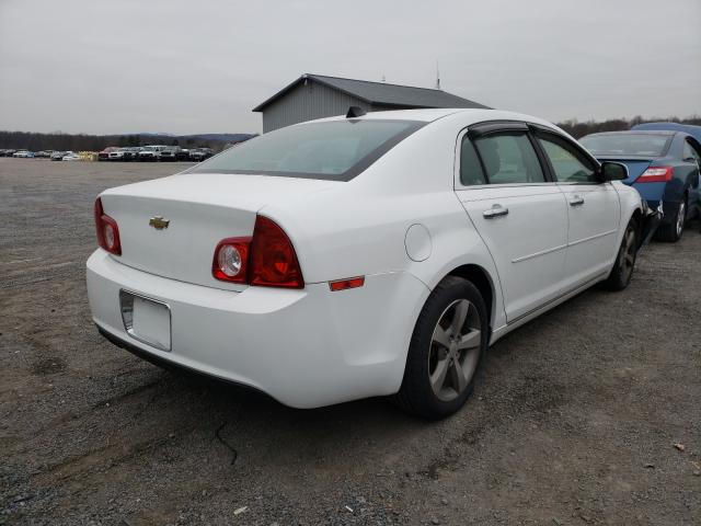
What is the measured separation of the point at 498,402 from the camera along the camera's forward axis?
9.11 feet

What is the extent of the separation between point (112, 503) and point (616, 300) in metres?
3.99

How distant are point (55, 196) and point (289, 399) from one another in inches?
536

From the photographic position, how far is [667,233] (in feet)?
23.1

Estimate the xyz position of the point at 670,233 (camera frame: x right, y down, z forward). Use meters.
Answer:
(4.18, -0.38, 7.05)

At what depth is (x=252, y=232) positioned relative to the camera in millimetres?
1981

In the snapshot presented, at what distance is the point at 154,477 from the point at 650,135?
778 centimetres

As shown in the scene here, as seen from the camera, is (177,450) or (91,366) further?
(91,366)

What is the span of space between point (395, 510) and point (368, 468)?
0.89 ft

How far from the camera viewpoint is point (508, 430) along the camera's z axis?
2.51 meters

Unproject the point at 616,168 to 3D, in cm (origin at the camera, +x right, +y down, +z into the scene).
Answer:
(200, -71, 407)

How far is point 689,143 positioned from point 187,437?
8.19m

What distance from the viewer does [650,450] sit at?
233cm

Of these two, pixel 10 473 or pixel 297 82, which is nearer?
pixel 10 473

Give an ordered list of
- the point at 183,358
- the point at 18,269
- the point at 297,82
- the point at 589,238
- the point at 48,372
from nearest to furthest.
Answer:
the point at 183,358
the point at 48,372
the point at 589,238
the point at 18,269
the point at 297,82

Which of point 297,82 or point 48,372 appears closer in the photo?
point 48,372

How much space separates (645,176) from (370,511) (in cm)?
616

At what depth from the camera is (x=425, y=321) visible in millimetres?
2307

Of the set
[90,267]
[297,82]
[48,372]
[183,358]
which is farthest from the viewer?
[297,82]

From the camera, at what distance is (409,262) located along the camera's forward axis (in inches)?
87.3

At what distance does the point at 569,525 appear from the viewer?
1.89 m

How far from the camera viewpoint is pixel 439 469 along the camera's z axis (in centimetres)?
221

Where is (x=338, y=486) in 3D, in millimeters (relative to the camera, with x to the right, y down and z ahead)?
(-45, 869, 2105)
